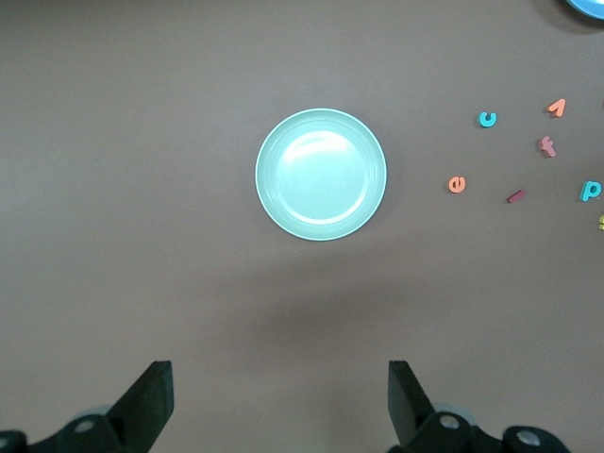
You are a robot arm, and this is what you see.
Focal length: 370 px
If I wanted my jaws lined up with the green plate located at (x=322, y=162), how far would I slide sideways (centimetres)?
Right 3.6 cm.

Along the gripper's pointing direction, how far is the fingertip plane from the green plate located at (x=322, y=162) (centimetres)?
41.4 cm.

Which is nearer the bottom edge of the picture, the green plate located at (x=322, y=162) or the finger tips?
The finger tips.

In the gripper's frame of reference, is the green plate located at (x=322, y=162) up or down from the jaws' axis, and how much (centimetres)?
Up 13.1 cm.

